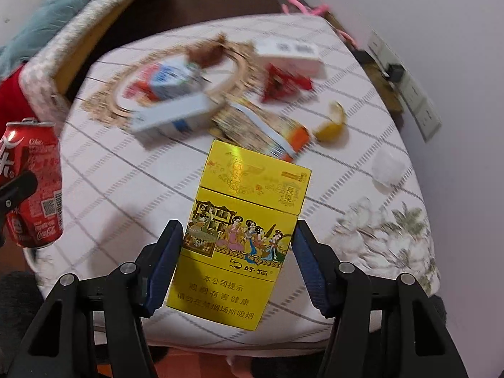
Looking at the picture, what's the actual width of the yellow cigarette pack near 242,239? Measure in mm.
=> 52 mm
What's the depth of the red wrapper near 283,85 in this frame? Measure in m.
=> 0.259 m
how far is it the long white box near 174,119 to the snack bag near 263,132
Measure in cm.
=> 10.4 cm
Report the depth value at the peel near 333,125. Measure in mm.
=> 220 mm
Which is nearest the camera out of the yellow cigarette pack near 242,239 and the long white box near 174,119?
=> The yellow cigarette pack
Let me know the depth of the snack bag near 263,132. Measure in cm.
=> 23.3 cm
